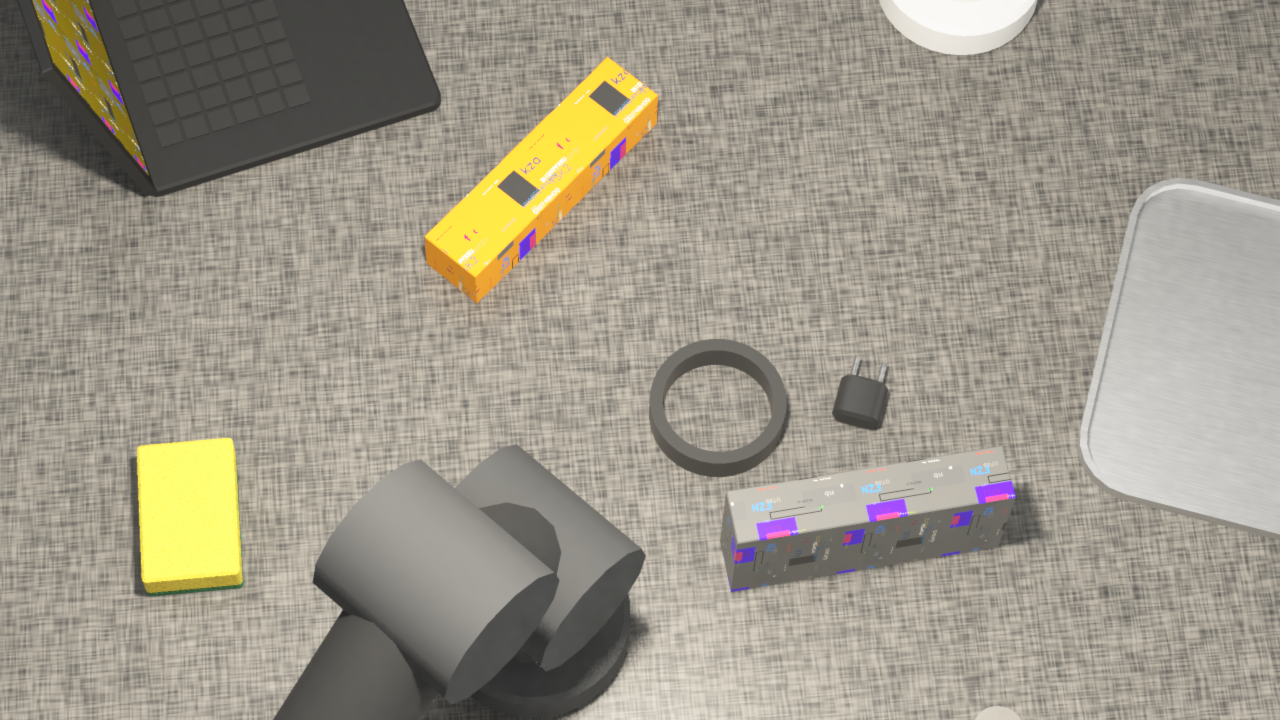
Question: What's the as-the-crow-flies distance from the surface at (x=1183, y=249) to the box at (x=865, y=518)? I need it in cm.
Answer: 35 centimetres

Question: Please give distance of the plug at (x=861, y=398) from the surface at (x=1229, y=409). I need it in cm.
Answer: 26 centimetres

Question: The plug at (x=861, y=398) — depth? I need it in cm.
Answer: 203 centimetres

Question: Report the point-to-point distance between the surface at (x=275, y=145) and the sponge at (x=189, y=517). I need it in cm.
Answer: 30 centimetres

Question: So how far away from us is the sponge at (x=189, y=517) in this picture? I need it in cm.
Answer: 197 centimetres

